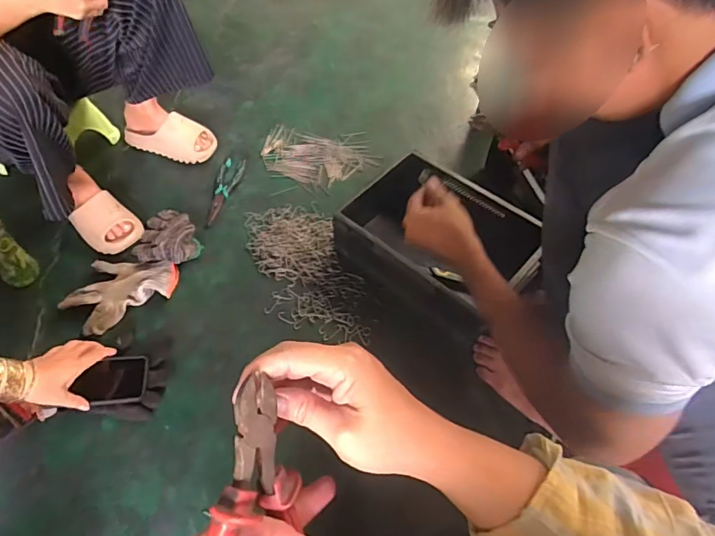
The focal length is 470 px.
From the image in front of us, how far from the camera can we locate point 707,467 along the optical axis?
0.502m

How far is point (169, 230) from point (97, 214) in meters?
0.151

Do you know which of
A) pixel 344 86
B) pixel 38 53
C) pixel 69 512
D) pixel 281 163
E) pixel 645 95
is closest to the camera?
pixel 645 95

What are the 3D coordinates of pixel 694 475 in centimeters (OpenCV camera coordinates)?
(33.2, 20.8, 52.1)

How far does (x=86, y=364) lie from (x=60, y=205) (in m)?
0.274

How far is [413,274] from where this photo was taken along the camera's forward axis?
84.5 cm

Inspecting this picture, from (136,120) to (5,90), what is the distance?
0.473m

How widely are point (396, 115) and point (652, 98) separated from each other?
34.15 inches

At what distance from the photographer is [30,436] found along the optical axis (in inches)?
28.22

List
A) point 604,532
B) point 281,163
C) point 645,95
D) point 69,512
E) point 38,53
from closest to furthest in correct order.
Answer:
point 604,532, point 645,95, point 69,512, point 38,53, point 281,163

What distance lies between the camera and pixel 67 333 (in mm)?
831

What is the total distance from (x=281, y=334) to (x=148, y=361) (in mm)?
244

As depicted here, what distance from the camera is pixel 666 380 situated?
0.383m

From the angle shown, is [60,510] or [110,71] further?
[110,71]

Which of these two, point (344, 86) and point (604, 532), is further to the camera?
point (344, 86)

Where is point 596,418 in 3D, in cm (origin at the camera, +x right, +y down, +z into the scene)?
(21.6, 13.8, 46.7)

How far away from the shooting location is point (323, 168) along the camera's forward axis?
3.643ft

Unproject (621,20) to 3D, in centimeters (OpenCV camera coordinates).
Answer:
(16.2, -15.5, 31.6)

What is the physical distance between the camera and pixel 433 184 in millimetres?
733

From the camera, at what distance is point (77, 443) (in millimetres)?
718

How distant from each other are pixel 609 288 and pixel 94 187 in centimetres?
93.9

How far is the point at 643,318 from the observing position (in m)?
0.365

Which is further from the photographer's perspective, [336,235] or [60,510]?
[336,235]
